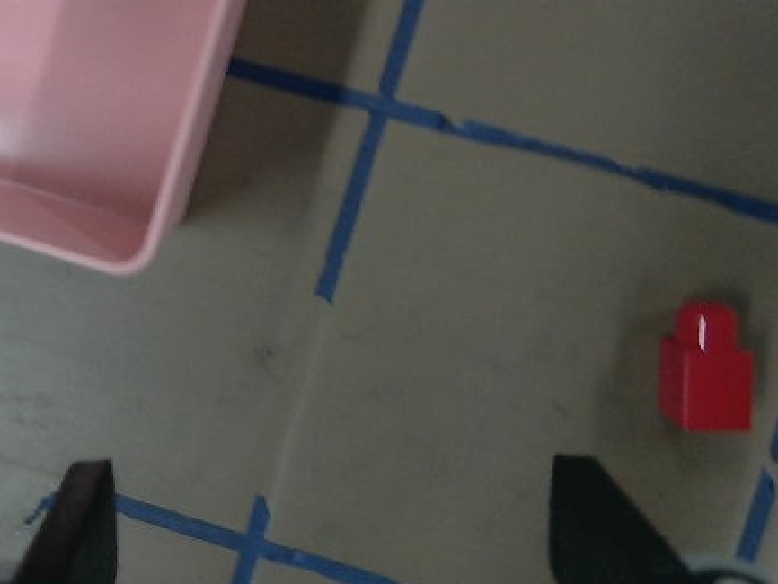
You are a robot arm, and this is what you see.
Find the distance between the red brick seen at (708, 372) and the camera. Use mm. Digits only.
384

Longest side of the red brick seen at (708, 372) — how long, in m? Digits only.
0.060

